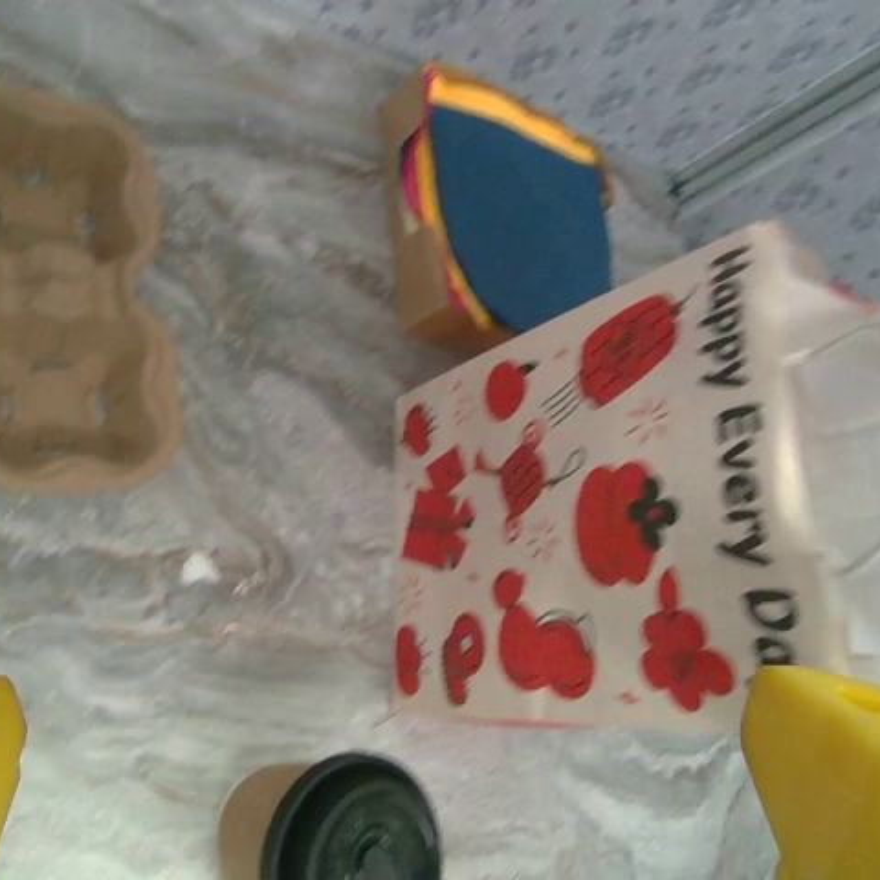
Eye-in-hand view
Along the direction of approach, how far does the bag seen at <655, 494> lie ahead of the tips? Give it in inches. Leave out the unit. 7.8
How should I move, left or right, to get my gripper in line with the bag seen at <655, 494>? right
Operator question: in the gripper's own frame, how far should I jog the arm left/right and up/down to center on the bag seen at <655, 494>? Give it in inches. right: 4.6, down: 3.1
